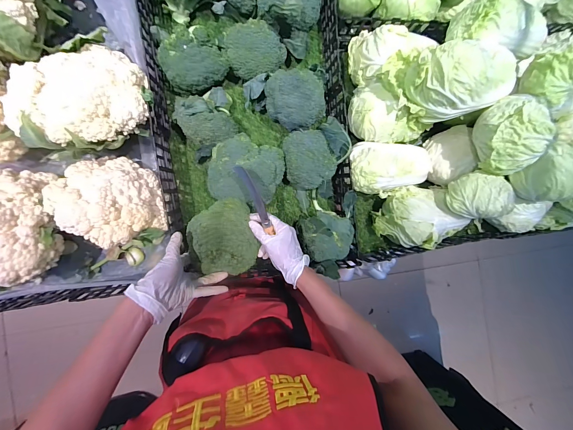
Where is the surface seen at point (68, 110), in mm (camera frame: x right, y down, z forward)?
(-358, -171, 465)

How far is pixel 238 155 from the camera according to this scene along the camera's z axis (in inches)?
20.32

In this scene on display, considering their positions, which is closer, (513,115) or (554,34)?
(513,115)

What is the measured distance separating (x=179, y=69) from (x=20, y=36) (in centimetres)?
24.1

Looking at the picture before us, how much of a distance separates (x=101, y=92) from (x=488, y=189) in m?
0.697

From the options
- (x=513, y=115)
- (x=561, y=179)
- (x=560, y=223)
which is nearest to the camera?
(x=513, y=115)

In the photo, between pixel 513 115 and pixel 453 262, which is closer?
pixel 513 115

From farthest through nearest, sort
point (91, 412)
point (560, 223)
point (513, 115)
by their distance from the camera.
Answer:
point (560, 223), point (513, 115), point (91, 412)

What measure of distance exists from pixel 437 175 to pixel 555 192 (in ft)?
0.655

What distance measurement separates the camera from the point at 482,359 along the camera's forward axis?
1.570m

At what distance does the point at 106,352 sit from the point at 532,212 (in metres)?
0.828

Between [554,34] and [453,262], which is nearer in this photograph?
[554,34]

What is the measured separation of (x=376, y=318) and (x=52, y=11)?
165.7 centimetres

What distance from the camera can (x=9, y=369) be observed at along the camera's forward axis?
4.538 ft

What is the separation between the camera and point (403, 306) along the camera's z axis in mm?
1573

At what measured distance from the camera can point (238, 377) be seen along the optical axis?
0.302 m

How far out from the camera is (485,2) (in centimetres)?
51.1

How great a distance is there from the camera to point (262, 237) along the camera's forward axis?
505 millimetres

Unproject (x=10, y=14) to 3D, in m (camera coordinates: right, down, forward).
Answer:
(-0.433, -0.314, 0.445)

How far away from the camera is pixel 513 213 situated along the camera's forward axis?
616mm

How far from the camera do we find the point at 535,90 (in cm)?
53.3

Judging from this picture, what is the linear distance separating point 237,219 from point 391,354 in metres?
0.324

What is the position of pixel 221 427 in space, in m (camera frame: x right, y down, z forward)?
(-0.057, 0.184, 0.245)
